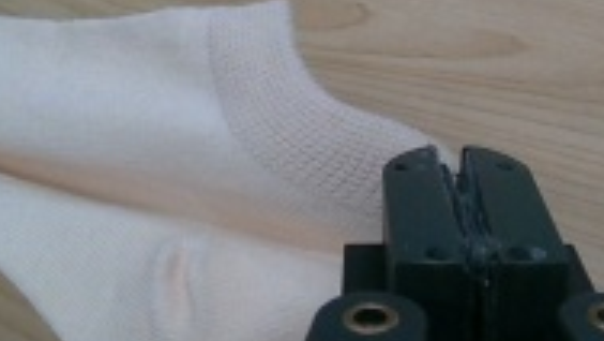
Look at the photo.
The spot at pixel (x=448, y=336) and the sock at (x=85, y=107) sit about 11.3 cm from each other.
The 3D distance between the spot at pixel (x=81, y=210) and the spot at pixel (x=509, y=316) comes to 12.0 cm.
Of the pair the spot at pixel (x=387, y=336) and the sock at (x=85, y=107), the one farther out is the sock at (x=85, y=107).
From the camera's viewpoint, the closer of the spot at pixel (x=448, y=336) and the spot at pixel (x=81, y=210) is the spot at pixel (x=448, y=336).
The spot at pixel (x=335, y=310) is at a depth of 7.4 cm.
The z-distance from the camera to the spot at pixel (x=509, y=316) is 7.6 cm.
